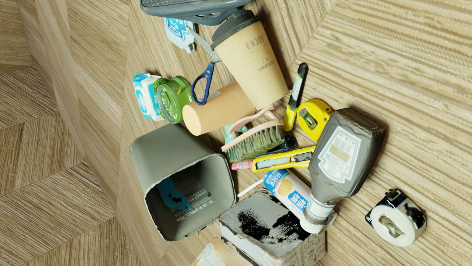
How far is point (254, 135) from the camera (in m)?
0.566
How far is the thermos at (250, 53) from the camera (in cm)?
53.5
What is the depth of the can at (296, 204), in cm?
59.7
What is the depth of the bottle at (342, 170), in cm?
48.5
